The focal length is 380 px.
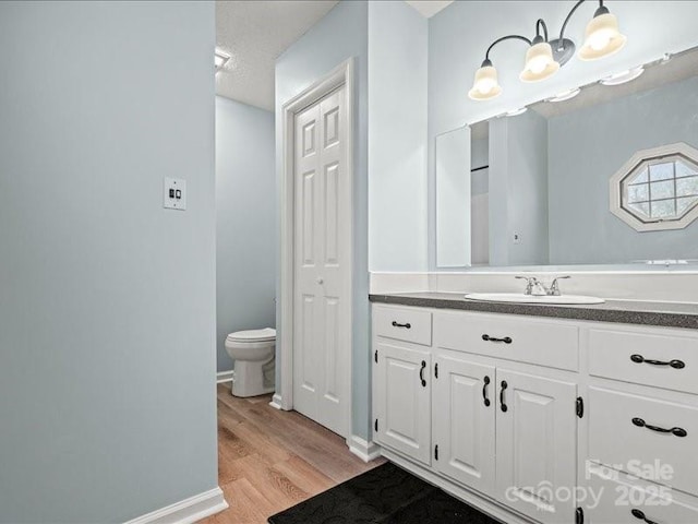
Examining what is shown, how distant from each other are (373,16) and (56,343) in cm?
214

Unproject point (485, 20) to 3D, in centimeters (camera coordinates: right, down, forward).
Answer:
(76, -135, 212)

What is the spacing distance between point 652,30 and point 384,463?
2290 millimetres

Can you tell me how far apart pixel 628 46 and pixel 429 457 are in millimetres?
1976

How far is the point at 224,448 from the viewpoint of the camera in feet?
7.00

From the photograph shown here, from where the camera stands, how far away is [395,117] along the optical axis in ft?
7.29

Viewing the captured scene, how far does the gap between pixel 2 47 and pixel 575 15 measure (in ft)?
7.38

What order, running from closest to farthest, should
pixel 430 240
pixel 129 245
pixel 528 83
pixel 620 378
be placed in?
1. pixel 620 378
2. pixel 129 245
3. pixel 528 83
4. pixel 430 240

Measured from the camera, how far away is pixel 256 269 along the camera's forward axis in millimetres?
3732

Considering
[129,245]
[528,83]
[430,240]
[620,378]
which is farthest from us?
[430,240]

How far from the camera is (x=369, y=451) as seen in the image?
203cm

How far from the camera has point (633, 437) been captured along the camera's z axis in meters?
1.12

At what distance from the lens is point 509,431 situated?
1411 mm

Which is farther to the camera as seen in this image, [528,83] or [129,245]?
[528,83]

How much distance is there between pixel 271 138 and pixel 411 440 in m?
3.16

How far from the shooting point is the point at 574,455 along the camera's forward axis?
124 cm

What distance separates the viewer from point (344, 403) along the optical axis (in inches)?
87.3

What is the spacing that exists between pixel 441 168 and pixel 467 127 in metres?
0.28

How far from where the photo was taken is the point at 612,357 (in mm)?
1166

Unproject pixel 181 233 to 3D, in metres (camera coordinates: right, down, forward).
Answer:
(-0.67, -0.12, 1.53)

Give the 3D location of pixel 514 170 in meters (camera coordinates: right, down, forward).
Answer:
(0.87, -0.48, 1.99)

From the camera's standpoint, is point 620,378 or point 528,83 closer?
point 620,378

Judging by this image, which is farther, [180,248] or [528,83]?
[528,83]
